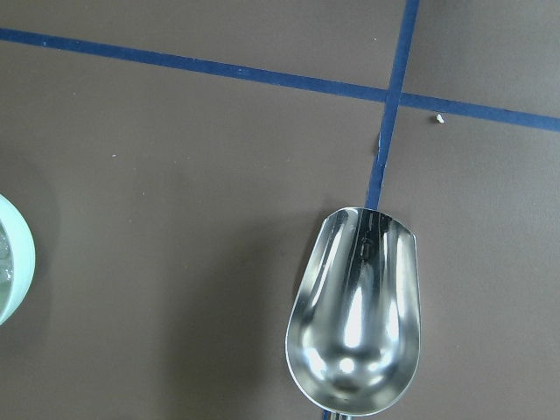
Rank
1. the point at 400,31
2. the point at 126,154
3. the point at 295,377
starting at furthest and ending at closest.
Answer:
the point at 126,154
the point at 400,31
the point at 295,377

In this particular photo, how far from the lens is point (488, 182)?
0.316 metres

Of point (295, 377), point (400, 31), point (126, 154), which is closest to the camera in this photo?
point (295, 377)

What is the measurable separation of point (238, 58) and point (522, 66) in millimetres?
220

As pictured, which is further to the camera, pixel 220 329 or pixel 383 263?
pixel 220 329

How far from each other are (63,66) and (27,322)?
0.725ft

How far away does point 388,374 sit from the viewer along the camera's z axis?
0.300 m

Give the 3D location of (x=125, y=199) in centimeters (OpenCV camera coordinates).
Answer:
(-13.0, -0.8, 33.7)

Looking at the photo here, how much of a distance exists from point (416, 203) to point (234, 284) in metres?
0.161

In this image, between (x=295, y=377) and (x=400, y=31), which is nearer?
(x=295, y=377)

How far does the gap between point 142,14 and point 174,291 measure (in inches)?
8.99

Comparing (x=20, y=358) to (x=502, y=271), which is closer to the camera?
(x=502, y=271)

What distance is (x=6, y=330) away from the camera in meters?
0.351

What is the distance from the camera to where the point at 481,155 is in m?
0.315

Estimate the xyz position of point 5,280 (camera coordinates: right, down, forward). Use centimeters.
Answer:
(-23.2, 6.0, 34.0)

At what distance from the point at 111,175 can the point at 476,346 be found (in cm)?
32.9

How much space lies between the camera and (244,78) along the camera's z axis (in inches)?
12.76

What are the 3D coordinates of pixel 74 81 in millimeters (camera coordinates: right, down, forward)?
(-171, -105, 334)

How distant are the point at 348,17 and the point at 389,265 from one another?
0.640 ft

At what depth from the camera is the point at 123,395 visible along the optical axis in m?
0.348

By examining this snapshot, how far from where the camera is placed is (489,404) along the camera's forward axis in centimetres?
32.7

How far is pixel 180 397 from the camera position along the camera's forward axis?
1.129 ft

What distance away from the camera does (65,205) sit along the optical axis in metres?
0.341
